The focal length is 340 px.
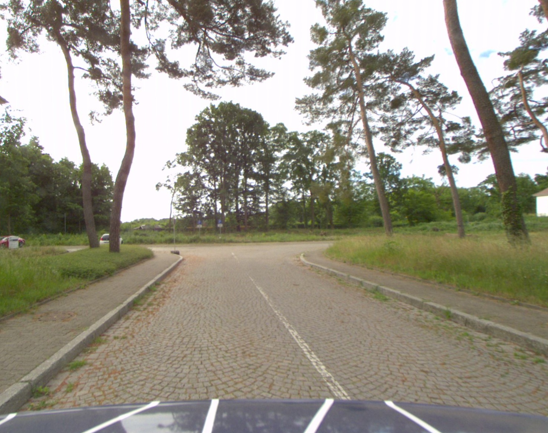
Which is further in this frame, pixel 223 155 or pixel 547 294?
pixel 223 155

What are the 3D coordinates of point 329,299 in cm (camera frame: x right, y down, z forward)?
(126, 203, 856)

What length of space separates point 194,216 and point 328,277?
186 feet

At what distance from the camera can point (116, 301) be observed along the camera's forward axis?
7287mm

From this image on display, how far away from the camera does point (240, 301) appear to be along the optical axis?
8.00 m

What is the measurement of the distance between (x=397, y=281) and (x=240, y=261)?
354 inches

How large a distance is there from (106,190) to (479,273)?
6683 cm

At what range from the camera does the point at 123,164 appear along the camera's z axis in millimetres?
14988

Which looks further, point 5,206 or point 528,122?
point 5,206

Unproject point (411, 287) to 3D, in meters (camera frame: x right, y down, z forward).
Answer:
(3.52, 1.91, 9.75)

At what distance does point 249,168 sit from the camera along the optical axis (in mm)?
68716

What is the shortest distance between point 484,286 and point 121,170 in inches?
552

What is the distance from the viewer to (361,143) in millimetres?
33371

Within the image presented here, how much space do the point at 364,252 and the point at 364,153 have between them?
20.7m

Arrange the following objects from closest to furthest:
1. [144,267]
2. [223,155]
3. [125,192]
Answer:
1. [144,267]
2. [125,192]
3. [223,155]

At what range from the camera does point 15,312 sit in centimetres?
533

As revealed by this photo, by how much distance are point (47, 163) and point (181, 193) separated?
27.4 meters

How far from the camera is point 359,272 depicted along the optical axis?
42.3ft

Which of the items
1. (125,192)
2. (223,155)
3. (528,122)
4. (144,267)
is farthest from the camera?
(223,155)

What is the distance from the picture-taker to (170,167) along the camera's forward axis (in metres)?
73.0

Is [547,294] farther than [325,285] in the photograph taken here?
No

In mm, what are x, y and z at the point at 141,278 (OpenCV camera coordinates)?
(-4623, 2141, 10965)

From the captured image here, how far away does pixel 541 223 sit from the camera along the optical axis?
195 feet
